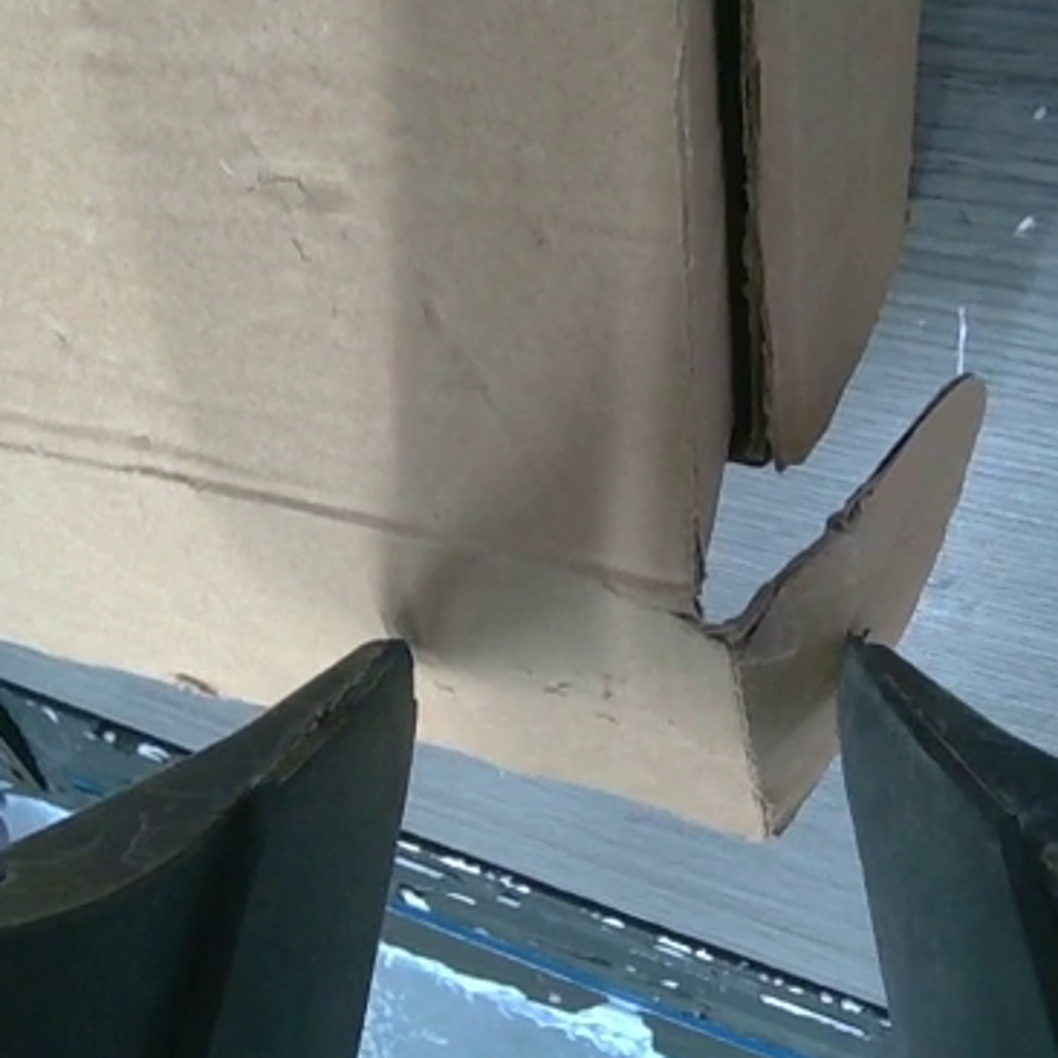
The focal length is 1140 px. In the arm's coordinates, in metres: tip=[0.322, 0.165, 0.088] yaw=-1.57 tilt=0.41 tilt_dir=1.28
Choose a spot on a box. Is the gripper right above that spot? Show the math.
Box: pixel (290, 232)
Going straight down, the gripper lands at: (615, 655)
Gap right in the image ~ -0.034 m
Gap up in the image ~ 0.057 m
Image right, in the arm's axes = (cos(yaw), sin(yaw)) = (cos(-1.57), sin(-1.57)) = (0.001, -1.000)
Image up, in the arm's axes = (-sin(yaw), cos(yaw)) = (1.000, 0.001)
Move = gap right * image right + gap up * image up = -0.034 * (0.001, -1.000) + 0.057 * (1.000, 0.001) = (0.057, 0.034) m
Target = tip + move = (0.322, 0.165) + (0.057, 0.034) = (0.379, 0.199) m
Distance to move = sqrt(0.057**2 + 0.034**2) = 0.066 m
Lined up (within 0.02 m)? 0.066 >= 0.02, so no
